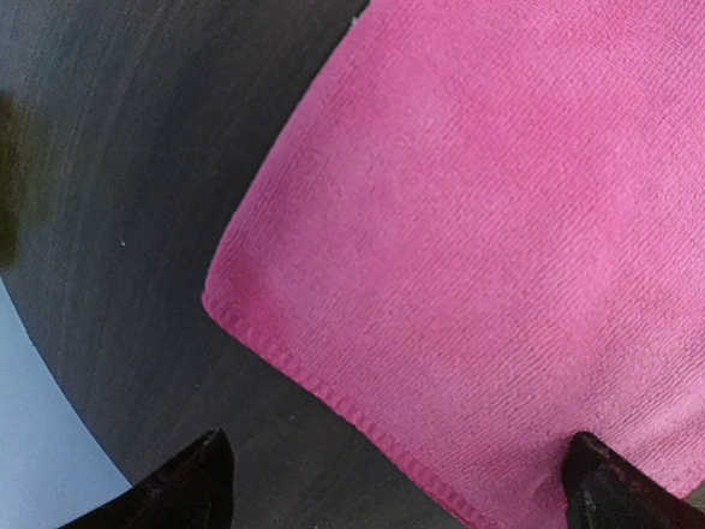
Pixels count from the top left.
Input: lateral offset of the pink towel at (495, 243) from the end effector's fingertips. Roughly is fine. Write numbers in words.
Output: right: two centimetres
Input: Along the gripper's forward direction, how far do the fingertips have left to the pink towel? Roughly is fine. Write numbers in words.
Output: two centimetres
Input: Give the vertical distance between the gripper's pointing direction and the pink towel in the hand-mounted camera view. Roughly is fine. Write numbers in words.
Output: up: five centimetres
